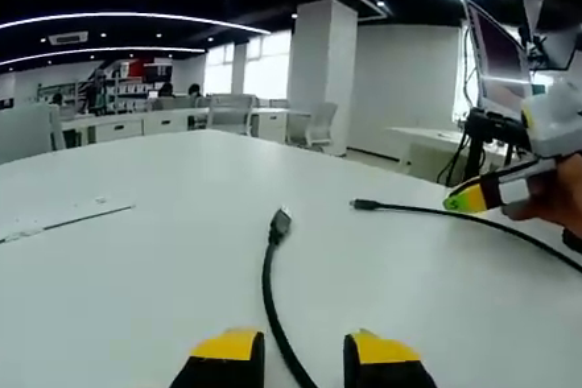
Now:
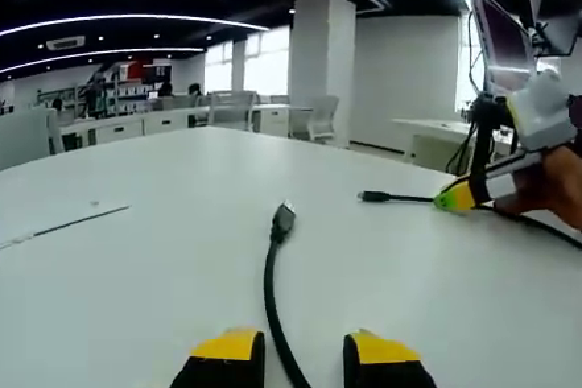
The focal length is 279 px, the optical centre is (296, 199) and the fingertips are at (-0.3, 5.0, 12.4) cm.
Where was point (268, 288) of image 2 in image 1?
[267, 289]
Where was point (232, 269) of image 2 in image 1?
[234, 269]
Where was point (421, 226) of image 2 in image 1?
[415, 234]
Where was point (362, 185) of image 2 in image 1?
[357, 193]
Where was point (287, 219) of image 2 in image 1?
[283, 223]
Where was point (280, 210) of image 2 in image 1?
[277, 215]
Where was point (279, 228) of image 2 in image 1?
[276, 232]
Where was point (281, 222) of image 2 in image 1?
[278, 225]
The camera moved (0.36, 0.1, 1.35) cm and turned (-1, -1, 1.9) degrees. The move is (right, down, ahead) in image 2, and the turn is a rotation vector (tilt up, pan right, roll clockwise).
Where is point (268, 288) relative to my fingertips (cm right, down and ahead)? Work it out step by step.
In image 1: (267, 289)
Lens distortion: small
Without the rotation = (267, 289) rotated by (1, 1, -1.9) degrees = (275, 284)
Shift in x = 275 - 268 = 7 px, too small to triangulate
Estimated depth ≈ 15.3 cm
Right of the camera ≈ -1.6 cm
Down from the camera ≈ 5.1 cm
From the fingertips = (right, down, depth) - fingertips = (-1.6, 5.1, 15.3) - (-0.3, 5.0, 12.4) = (-1.3, 0.1, 2.9) cm
Between the fingers? no
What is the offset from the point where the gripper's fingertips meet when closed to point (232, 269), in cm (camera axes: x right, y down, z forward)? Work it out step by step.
In image 1: (234, 269)
Lens distortion: small
Without the rotation = (234, 269) rotated by (1, 1, -1.9) degrees = (242, 266)
Shift in x = 242 - 232 = 10 px
Pixels from centre = 242 - 296 = -54 px
Depth = (focal length * move right - pixels from centre * move ahead) / shift = (279 * 0.36 - (-54) * 1.35) / 10 = (100.44 - (-72.9)) / 10 = 173.34 / 10 = 17.3 cm
Right of the camera ≈ -4.1 cm
Down from the camera ≈ 4.6 cm
From the fingertips = (right, down, depth) - fingertips = (-4.1, 4.6, 17.3) - (-0.3, 5.0, 12.4) = (-3.8, -0.4, 4.9) cm
Between the fingers? no
